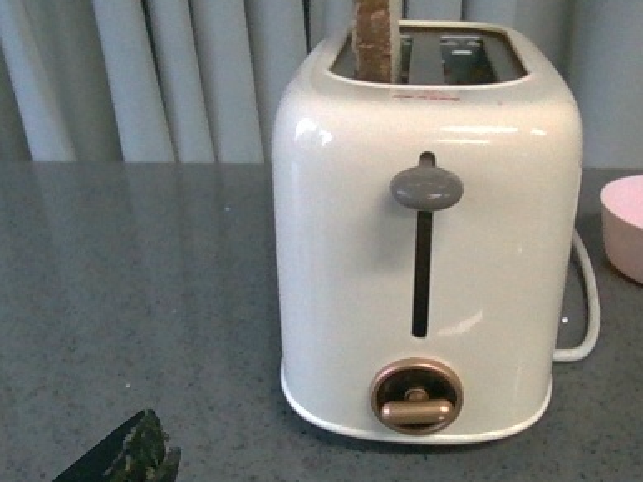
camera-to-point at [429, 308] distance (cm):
25.7
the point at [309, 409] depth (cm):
29.8
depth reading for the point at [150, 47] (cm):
63.4
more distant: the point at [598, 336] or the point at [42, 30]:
point at [42, 30]
